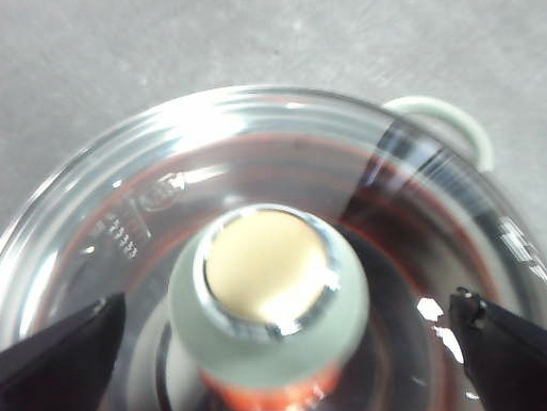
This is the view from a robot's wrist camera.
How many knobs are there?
There is one knob.
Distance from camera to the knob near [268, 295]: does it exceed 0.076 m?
Yes.
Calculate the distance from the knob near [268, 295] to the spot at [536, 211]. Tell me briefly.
Best guess: 0.307 m.
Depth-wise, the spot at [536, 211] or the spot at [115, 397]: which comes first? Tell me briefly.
The spot at [115, 397] is in front.
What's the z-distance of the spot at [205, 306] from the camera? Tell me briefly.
About 0.150 m.
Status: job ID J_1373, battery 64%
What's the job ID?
J_1373
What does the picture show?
A close view from above of a clear lid with a pale green and gold knob, on a grey surface, with dark gripper fingers at the lower edges.
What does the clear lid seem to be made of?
Clear glass
